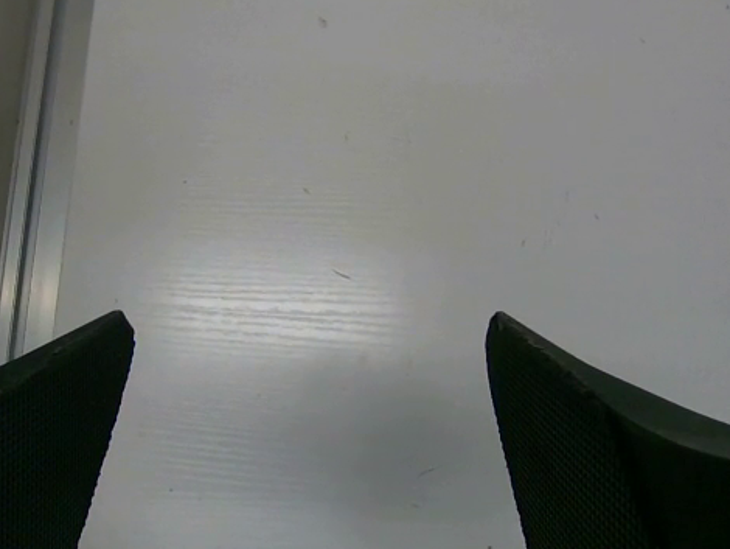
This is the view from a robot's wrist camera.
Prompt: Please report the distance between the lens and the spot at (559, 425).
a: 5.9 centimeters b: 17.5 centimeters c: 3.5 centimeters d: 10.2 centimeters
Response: d: 10.2 centimeters

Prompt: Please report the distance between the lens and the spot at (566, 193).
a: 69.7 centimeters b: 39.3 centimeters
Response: b: 39.3 centimeters

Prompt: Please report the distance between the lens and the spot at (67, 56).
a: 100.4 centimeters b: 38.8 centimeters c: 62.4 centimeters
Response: b: 38.8 centimeters

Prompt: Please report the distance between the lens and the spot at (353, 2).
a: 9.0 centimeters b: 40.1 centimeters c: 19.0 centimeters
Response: b: 40.1 centimeters

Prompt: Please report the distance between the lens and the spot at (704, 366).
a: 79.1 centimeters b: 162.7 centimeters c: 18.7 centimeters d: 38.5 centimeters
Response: d: 38.5 centimeters

